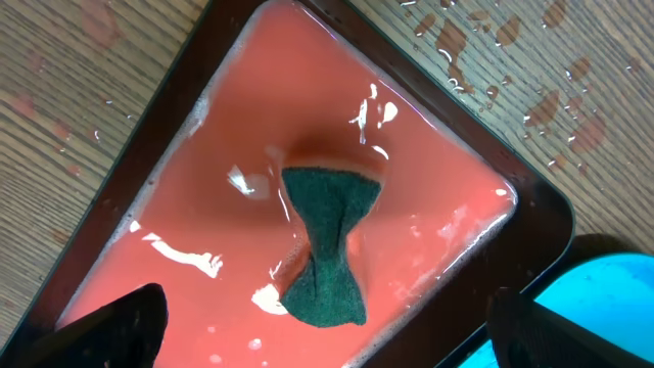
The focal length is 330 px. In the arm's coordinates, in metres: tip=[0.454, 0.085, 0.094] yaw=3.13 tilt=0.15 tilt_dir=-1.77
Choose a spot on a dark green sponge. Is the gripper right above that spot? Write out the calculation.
Dark green sponge: at (332, 194)
Where the gripper would land: (322, 212)
Offset right in the image ≈ 0.004 m
Offset up in the image ≈ 0.009 m
Image right, in the arm's axes = (cos(yaw), sin(yaw)) = (cos(3.13), sin(3.13)) = (-1.000, 0.012)
Image up, in the arm's axes = (-sin(yaw), cos(yaw)) = (-0.012, -1.000)
Move = offset right × image right + offset up × image up = 0.004 × (-1.000, 0.012) + 0.009 × (-0.012, -1.000) = (-0.004, -0.009) m
Target = tip + move = (0.454, 0.085) + (-0.004, -0.009) = (0.450, 0.076) m
Distance to move = √((-0.004)² + (-0.009)²) = 0.010 m
Lined up (within 0.02 m)? 0.010 < 0.02, so yes
